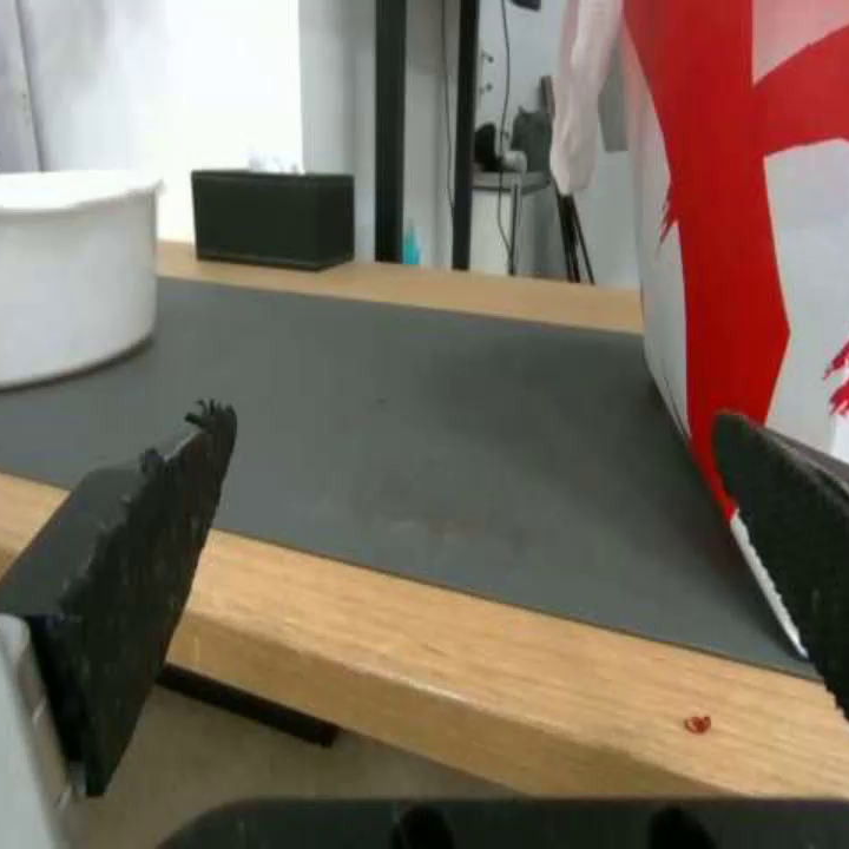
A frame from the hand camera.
- What would a ruler say the black box at column 264, row 219 is, lengthwise? No need to be exact.
- Roughly 23 cm.
- How far back from the lens is the black box at column 264, row 219? No need to be exact.
- It's 80 cm away.
